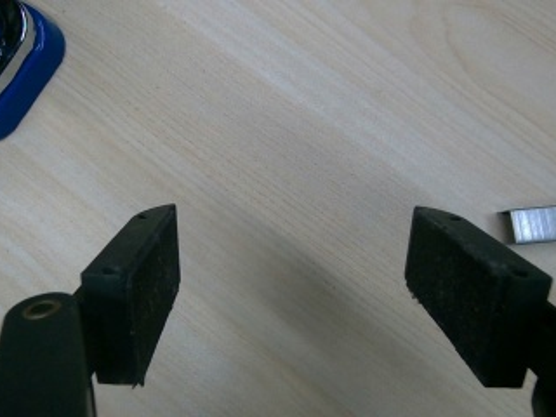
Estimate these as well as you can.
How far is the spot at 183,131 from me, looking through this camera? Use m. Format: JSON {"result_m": 0.146}
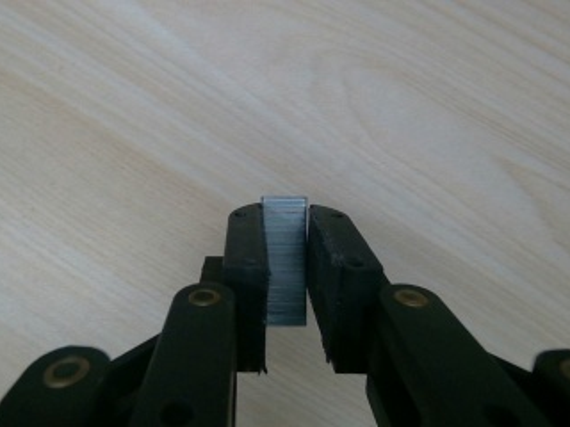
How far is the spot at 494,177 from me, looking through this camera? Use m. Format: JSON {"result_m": 0.158}
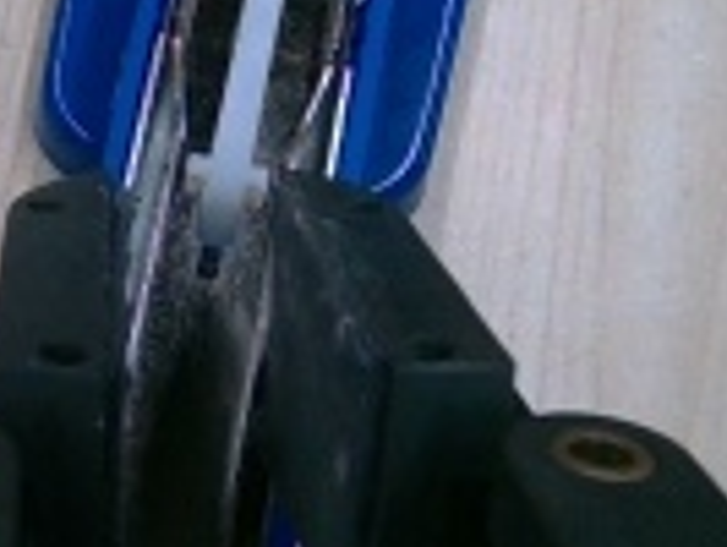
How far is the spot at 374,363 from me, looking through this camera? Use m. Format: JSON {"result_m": 0.078}
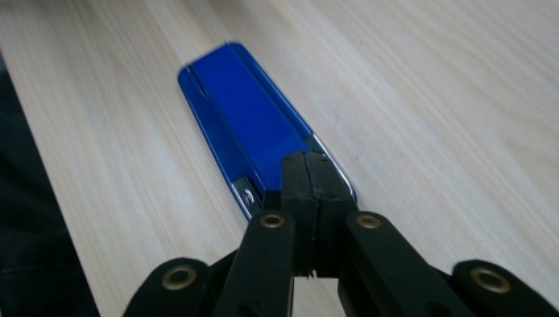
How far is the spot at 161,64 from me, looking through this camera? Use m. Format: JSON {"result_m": 0.197}
